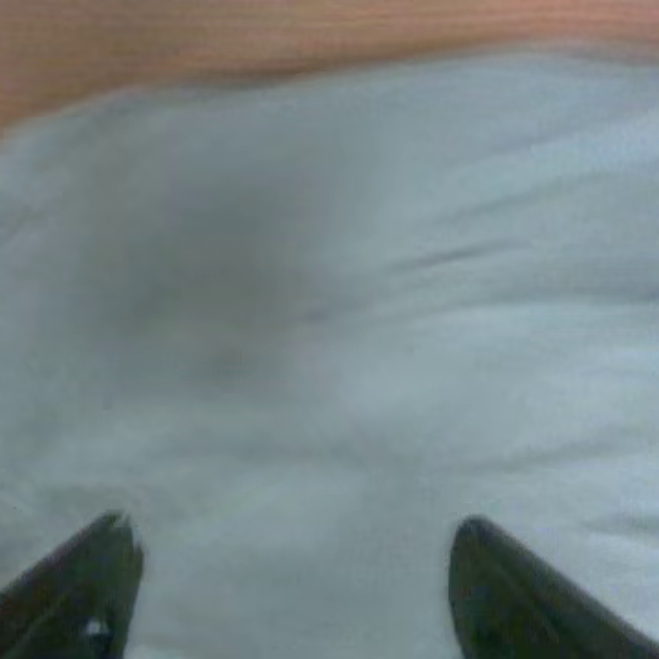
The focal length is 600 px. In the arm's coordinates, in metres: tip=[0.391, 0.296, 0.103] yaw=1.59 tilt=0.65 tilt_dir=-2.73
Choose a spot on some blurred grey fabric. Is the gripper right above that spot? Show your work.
Blurred grey fabric: at (315, 313)
Going straight down, the gripper lands at: (385, 484)
Offset right in the image ≈ -0.024 m
Offset up in the image ≈ 0.059 m
Image right, in the arm's axes = (cos(yaw), sin(yaw)) = (cos(1.59), sin(1.59)) = (-0.019, 1.000)
Image up, in the arm's axes = (-sin(yaw), cos(yaw)) = (-1.000, -0.019)
Move = offset right × image right + offset up × image up = -0.024 × (-0.019, 1.000) + 0.059 × (-1.000, -0.019) = (-0.059, -0.025) m
New position = tip + move = (0.391, 0.296) + (-0.059, -0.025) = (0.332, 0.271) m
Length of the move = √((-0.059)² + (-0.025)²) = 0.064 m
Lined up (within 0.02 m)? 0.064 ≥ 0.02, so no
